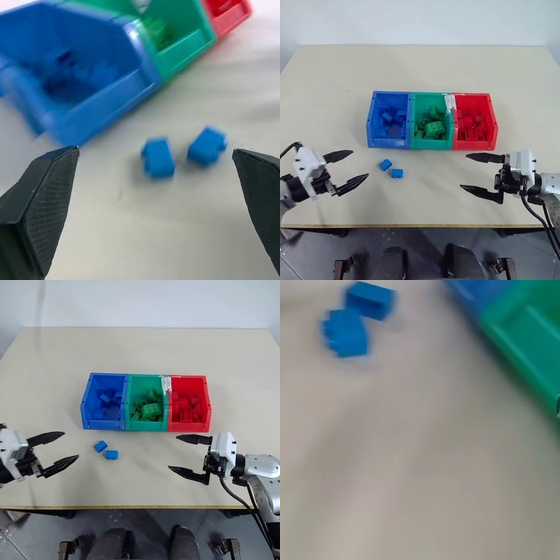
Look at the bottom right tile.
Question: i need the depth for point [528, 374]
Round it.
Answer: Close to 0.22 m.

Question: i need the depth for the blocks at [346, 331]
Round it.
Answer: Close to 0.26 m.

Question: i need the depth for point [387, 354]
Round it.
Answer: Close to 0.27 m.

Question: i need the depth for point [374, 559]
Round it.
Answer: Close to 0.17 m.

Question: i need the depth for point [302, 360]
Round it.
Answer: Close to 0.26 m.

Question: i need the depth for point [379, 319]
Round it.
Answer: Close to 0.29 m.

Question: Point [384, 346]: less than 0.14 m from camera?
Answer: No.

Question: Estimate the distance from the camera to point [442, 402]. Round it.
Answer: Close to 0.24 m.

